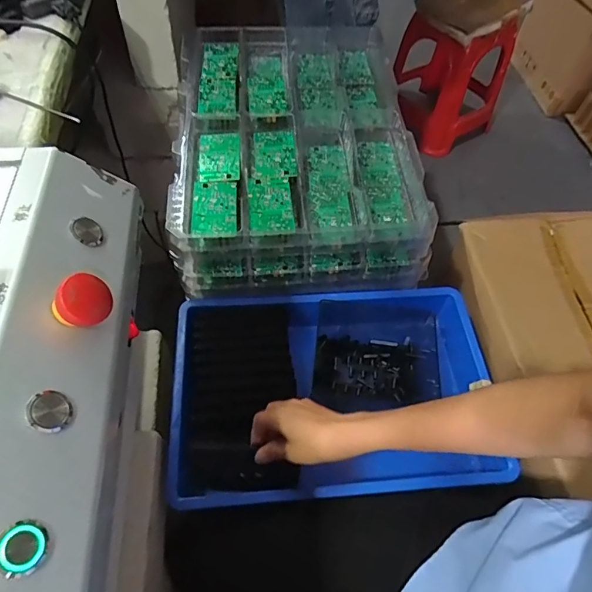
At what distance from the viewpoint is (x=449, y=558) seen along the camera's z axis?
1.440 feet

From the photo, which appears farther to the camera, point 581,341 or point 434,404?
point 581,341

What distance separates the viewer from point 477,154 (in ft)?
5.39

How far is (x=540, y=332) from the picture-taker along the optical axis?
2.782 ft

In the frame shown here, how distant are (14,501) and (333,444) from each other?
0.31m

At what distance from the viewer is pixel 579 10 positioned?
57.12 inches

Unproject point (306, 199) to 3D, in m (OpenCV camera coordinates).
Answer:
(0.015, -0.138, 0.640)

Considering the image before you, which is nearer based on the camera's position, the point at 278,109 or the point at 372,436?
the point at 372,436

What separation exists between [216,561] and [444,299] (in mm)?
497

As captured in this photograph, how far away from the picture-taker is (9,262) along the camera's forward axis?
0.25 m

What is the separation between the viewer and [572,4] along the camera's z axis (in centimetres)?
139.4

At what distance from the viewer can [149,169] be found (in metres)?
1.10

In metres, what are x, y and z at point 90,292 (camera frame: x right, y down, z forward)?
(-0.113, -0.002, 0.247)

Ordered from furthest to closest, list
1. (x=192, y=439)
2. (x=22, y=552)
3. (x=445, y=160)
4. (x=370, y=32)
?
(x=445, y=160) → (x=370, y=32) → (x=192, y=439) → (x=22, y=552)

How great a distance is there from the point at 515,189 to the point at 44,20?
1.49 metres

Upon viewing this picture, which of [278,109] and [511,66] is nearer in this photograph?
[278,109]

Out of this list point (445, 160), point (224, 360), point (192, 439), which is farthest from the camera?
point (445, 160)

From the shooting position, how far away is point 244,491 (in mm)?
549

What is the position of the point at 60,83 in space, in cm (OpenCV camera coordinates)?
(-32.3, -29.2, 61.5)

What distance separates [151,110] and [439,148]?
1136 millimetres

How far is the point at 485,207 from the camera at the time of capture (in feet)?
5.24

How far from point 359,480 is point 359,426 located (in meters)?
0.14

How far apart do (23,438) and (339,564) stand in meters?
0.54
